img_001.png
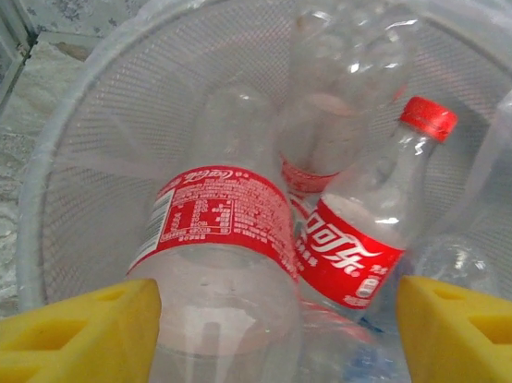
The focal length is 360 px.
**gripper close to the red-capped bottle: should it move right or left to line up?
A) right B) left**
A

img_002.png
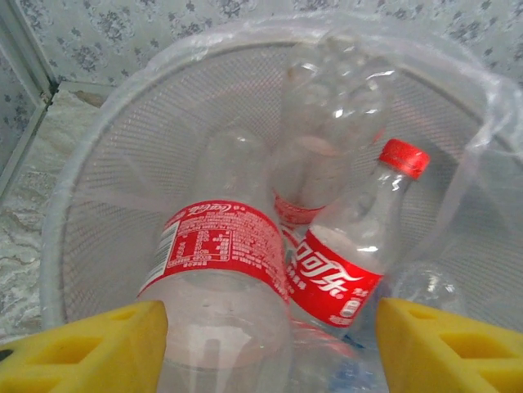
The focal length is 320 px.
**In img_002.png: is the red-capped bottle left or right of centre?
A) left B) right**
B

